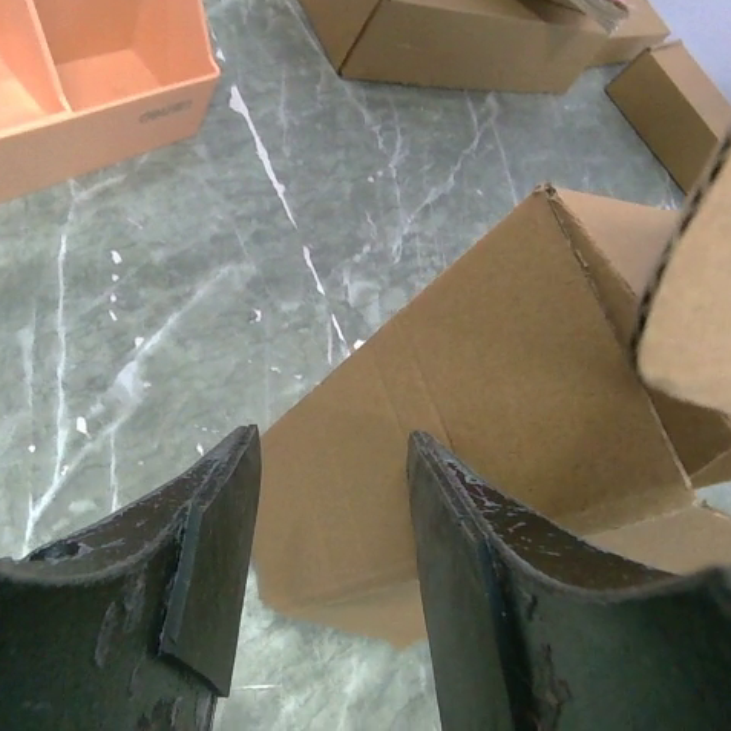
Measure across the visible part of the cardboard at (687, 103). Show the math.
Real size ≈ 9.2 cm
Edges: (643, 140), (713, 83)
Size in the image = √((713 − 643)² + (140 − 83)²) = 90 px
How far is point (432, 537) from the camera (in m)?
0.115
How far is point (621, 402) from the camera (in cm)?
11.6
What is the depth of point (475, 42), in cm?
42.7
